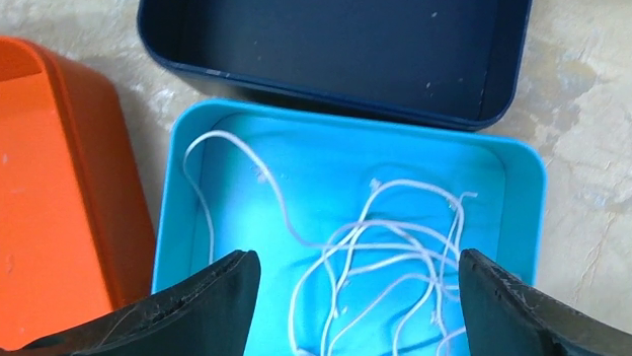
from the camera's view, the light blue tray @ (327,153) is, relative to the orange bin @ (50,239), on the right.
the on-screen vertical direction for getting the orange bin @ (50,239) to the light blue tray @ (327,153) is up
